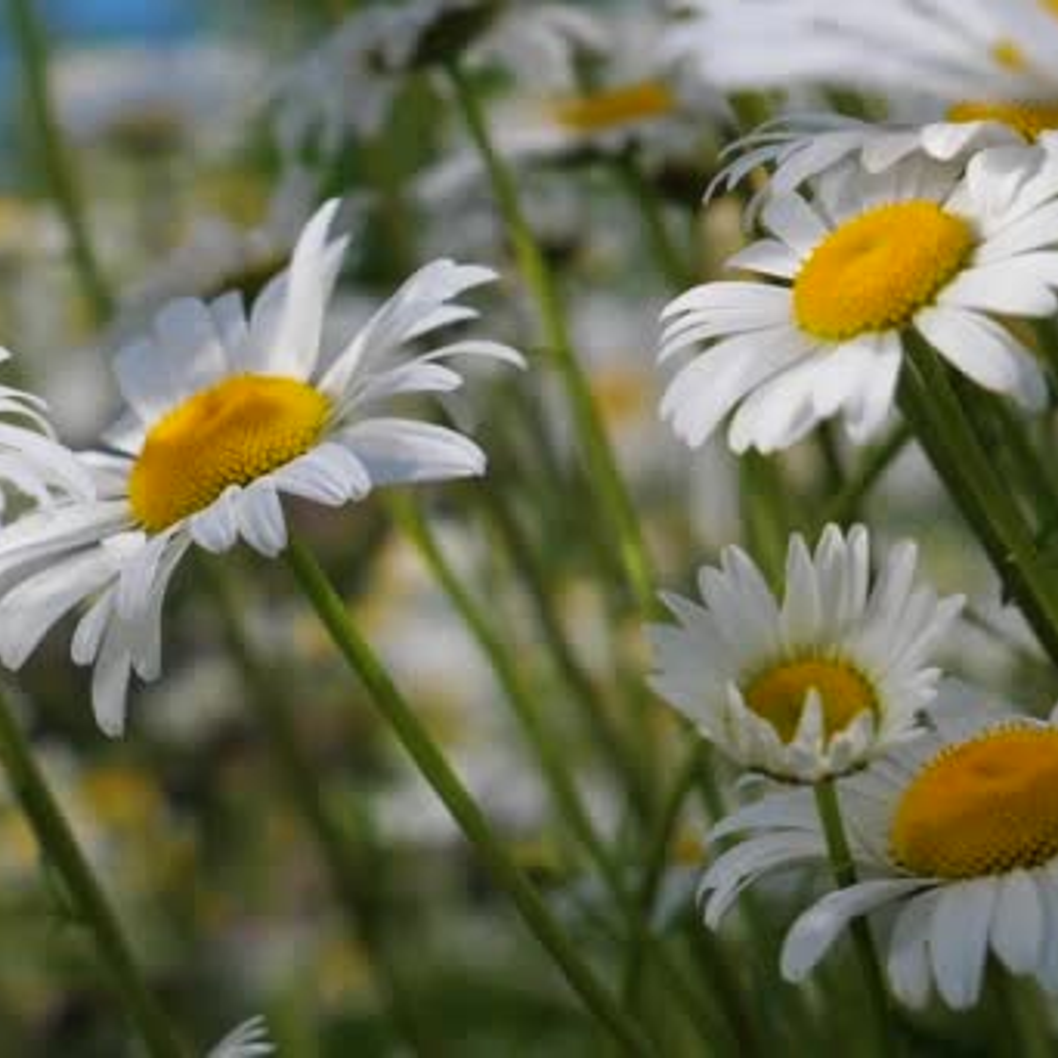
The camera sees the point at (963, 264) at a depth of 30.4 cm.
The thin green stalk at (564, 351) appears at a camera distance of 39.2 cm.
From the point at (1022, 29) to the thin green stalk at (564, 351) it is 11.7 cm.
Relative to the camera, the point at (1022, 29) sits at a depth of 27.8 cm.
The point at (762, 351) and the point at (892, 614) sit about 2.3 cm from each other.
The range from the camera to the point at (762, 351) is 30.8 cm.
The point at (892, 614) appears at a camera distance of 31.0 cm.
